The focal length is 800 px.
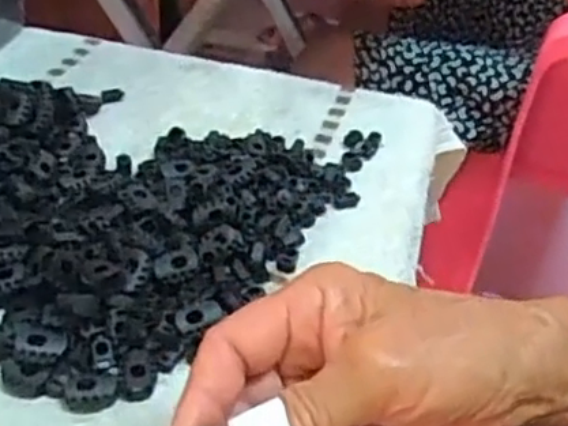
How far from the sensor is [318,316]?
0.298 meters

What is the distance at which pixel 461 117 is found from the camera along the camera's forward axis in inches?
32.20

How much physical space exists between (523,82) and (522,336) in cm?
57.1

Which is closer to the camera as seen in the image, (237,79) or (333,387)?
(333,387)

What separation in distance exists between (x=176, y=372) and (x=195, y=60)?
0.295m

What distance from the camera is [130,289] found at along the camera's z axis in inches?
15.41

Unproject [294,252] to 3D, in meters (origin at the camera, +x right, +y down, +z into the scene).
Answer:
(0.007, 0.021, 0.446)

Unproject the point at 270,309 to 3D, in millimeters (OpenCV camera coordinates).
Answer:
(-4, 35, 299)

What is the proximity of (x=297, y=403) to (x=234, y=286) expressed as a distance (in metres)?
0.146

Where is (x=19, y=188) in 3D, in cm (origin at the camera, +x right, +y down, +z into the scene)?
(-14.5, -1.5, 45.5)

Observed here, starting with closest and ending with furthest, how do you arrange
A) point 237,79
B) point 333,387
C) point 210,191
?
point 333,387
point 210,191
point 237,79

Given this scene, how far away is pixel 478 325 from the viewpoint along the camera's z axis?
289 mm

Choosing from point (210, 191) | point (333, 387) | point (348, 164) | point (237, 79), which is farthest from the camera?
point (237, 79)

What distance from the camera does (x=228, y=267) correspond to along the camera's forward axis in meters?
0.420

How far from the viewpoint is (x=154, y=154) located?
1.660ft

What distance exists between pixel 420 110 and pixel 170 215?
0.731ft

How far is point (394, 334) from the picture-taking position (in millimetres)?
279

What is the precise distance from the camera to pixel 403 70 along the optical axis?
82.2cm

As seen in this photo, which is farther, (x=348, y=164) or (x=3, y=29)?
(x=3, y=29)

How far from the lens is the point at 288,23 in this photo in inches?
49.46

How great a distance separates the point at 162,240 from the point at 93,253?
0.112ft

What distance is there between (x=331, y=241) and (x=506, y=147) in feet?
1.412

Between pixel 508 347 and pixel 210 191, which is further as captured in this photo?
pixel 210 191
